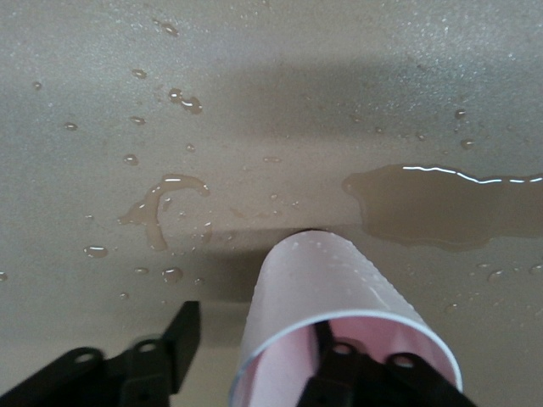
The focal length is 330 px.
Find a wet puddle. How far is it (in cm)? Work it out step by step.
Pixel: (450, 208)
Edge pixels: (438, 247), (446, 168)
Size in the image = sqrt((446 - 438)**2 + (247 - 168)**2) = 79 px
Physical size ~ 4.5 cm
Depth = focal length * physical size / size in the image = 330 * 4.5 / 79 = 18.8 cm
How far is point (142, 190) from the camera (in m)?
0.168
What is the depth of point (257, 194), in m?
0.170
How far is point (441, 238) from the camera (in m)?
0.181
